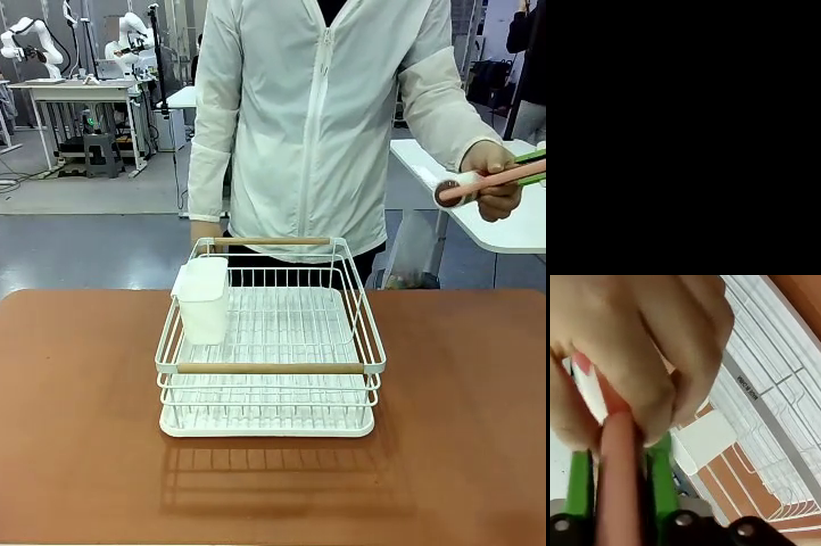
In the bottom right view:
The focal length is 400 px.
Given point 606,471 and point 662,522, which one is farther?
point 606,471

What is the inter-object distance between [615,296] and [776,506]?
0.66 meters

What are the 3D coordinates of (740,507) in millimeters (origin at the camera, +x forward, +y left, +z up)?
(792, -113, -198)

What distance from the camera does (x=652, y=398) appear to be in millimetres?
171

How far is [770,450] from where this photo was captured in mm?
676

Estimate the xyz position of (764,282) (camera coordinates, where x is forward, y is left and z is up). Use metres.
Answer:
(0.475, -0.102, 0.158)

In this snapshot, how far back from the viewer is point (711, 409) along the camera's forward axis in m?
0.71

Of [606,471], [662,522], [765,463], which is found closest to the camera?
[662,522]

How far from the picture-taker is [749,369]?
598 mm

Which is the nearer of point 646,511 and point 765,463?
point 646,511

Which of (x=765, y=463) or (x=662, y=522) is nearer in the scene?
(x=662, y=522)

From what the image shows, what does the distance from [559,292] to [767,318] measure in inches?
15.23

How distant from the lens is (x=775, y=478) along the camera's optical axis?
70.4 cm

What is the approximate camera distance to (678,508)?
0.12 meters

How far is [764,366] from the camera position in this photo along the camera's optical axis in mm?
567

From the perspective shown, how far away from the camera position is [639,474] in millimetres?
138

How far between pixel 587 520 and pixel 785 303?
0.42 metres

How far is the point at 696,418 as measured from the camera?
689 mm

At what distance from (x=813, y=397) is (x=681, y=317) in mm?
377

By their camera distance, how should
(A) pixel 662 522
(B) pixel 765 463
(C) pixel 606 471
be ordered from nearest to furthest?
(A) pixel 662 522 → (C) pixel 606 471 → (B) pixel 765 463

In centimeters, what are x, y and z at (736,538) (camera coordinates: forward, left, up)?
(10.4, -1.4, -3.4)

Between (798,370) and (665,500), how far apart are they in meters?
0.42

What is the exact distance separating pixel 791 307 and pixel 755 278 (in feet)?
0.20
